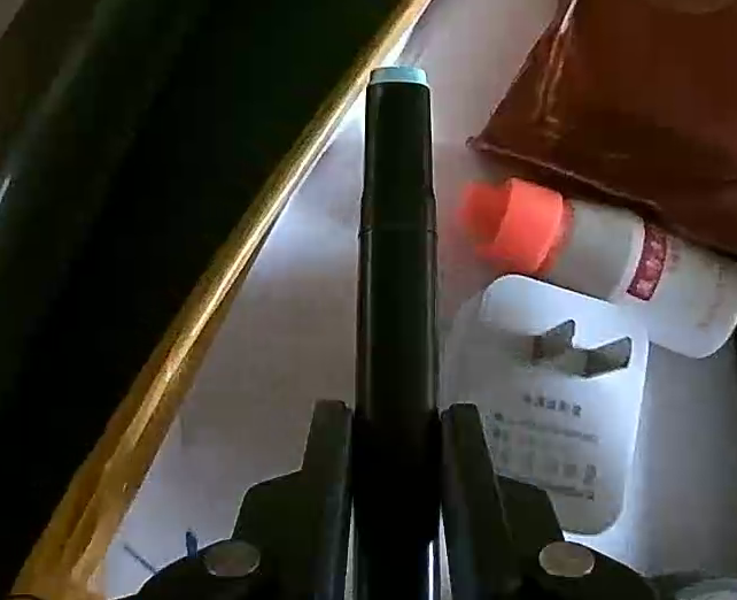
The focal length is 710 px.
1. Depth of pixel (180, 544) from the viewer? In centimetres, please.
14.0cm.
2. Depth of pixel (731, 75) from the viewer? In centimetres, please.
15.6cm.
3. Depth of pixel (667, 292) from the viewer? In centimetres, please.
14.7cm.
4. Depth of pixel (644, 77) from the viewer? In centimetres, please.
16.0cm.
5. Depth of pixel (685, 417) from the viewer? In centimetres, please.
16.7cm.
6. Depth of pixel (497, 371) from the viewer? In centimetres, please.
13.8cm.
